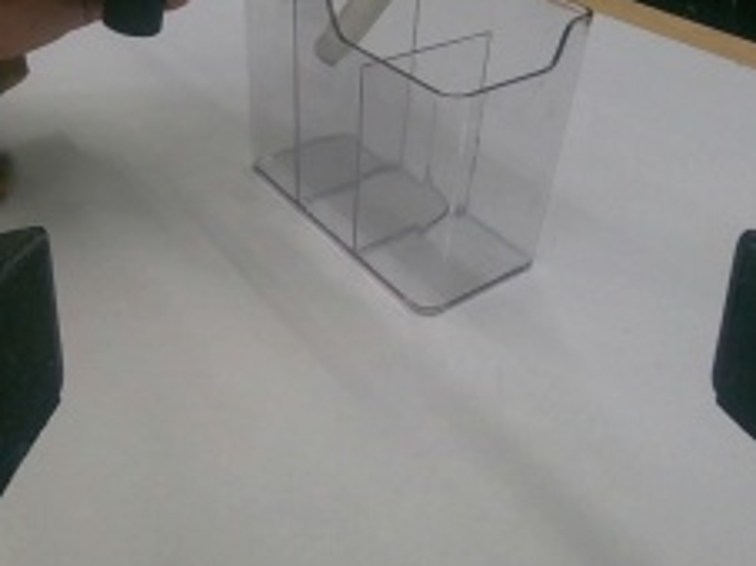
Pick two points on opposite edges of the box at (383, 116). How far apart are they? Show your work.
Real span ≈ 12.7 cm
Endpoints: (252, 84), (558, 160)
Span in pixels = √((558 - 252)² + (160 - 84)²) = 315 px
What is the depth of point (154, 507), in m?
0.20
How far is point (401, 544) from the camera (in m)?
0.19
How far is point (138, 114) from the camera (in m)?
0.39
